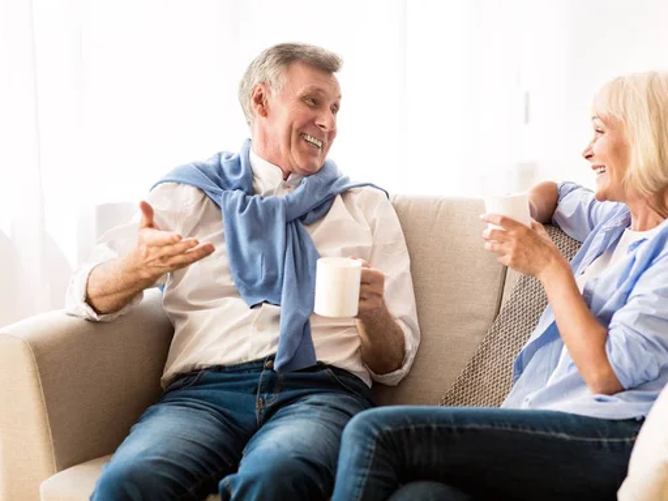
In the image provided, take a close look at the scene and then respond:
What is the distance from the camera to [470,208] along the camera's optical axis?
2.24m

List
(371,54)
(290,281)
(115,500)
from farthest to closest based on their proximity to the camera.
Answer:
(371,54) > (290,281) > (115,500)

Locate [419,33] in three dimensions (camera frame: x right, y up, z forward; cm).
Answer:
(34, 88, 368)

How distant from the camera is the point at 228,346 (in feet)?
6.66

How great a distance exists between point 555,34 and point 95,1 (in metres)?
2.27

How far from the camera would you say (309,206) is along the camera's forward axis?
7.05 ft

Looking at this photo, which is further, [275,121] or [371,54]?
[371,54]

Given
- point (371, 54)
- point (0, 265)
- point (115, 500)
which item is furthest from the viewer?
point (371, 54)

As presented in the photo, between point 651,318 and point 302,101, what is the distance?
1.02 meters

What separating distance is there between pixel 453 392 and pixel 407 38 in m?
1.96

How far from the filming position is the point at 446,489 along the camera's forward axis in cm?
148

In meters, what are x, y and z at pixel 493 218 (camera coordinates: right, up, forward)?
(0.31, 0.06, 1.76)

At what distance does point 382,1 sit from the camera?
3450 mm

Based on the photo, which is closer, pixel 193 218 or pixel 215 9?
pixel 193 218

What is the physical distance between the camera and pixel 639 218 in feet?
5.95

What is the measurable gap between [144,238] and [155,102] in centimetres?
103

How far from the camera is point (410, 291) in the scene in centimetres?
215

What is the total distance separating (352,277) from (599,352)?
0.46 meters

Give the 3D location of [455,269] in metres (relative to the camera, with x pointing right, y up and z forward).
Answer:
(0.30, -0.05, 2.21)

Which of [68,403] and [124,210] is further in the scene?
[124,210]

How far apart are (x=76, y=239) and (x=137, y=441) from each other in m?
1.04

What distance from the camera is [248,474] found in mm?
1659

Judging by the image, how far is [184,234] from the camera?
85.1 inches
